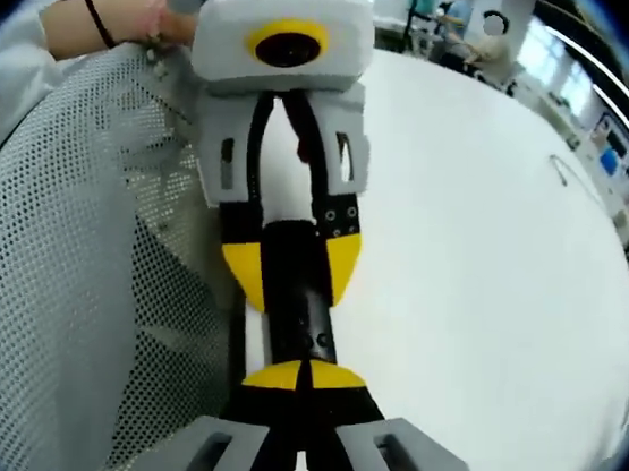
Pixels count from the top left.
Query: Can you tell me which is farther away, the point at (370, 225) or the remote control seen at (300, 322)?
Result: The point at (370, 225) is the more distant one.
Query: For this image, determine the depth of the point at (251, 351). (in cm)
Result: The point at (251, 351) sits about 13.2 centimeters away.
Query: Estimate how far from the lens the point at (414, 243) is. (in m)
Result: I'd say 0.183 meters.
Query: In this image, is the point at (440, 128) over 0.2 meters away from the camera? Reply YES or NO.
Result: YES.
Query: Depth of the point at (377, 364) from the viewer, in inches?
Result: Around 5.3 inches.
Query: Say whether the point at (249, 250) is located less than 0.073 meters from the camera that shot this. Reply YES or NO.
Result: NO.
